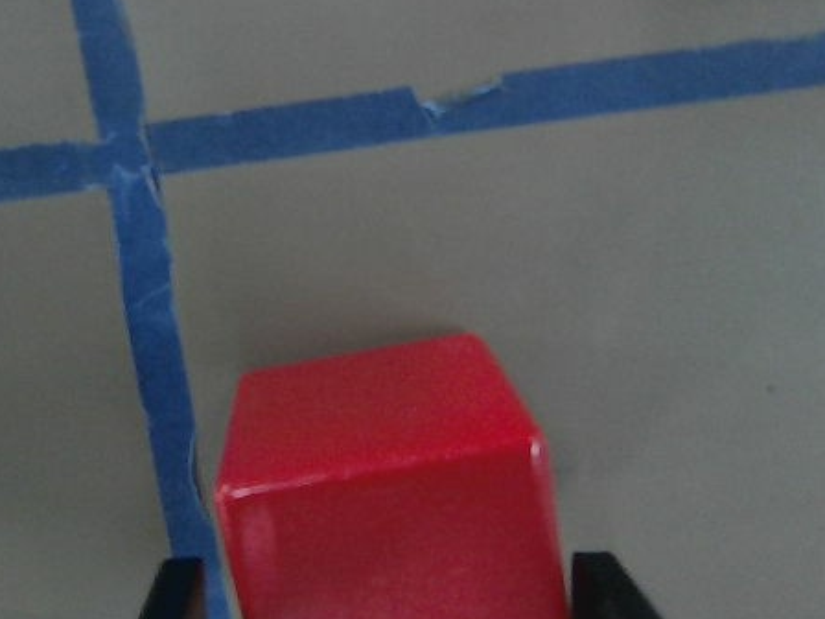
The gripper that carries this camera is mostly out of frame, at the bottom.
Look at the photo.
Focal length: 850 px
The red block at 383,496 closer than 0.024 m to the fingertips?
Nope.
